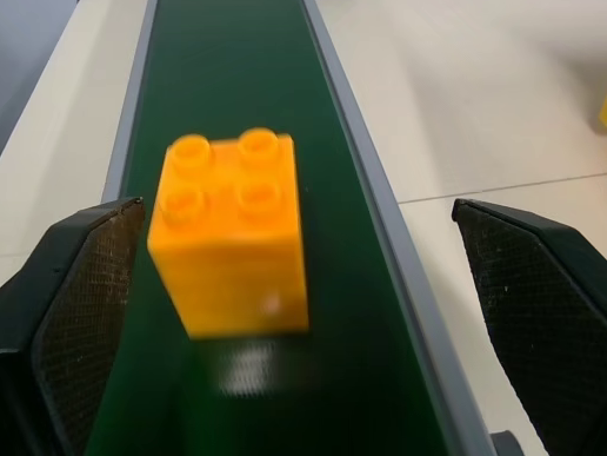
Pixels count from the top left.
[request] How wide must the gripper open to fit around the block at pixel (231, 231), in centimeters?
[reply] Something like 2.9 cm.
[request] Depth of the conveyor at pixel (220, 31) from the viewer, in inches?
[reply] The depth is 8.5 in.
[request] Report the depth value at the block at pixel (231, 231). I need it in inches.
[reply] Depth: 3.5 in.
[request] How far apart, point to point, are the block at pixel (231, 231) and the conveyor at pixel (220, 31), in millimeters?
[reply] Just about 150 mm.
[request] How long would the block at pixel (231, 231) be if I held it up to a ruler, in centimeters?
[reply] Approximately 4.5 cm.
